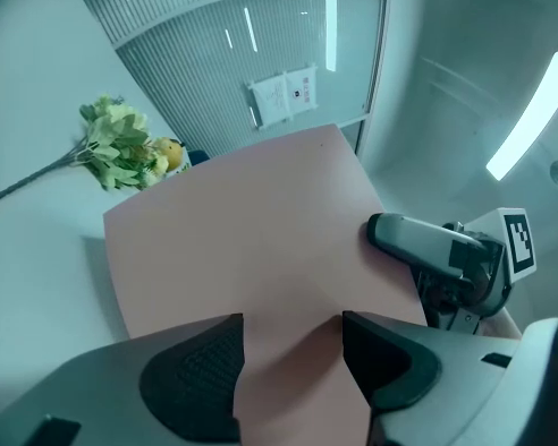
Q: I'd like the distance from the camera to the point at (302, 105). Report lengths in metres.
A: Approx. 1.18 m.
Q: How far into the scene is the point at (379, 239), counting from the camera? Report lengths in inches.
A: Approx. 4 in.
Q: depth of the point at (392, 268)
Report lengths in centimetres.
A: Approx. 10 cm.
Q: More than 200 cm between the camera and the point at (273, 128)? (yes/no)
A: No.
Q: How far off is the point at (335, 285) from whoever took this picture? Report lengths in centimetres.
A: Approx. 10 cm.
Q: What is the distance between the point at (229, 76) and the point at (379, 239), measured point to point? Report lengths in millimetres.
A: Approx. 1197 mm.
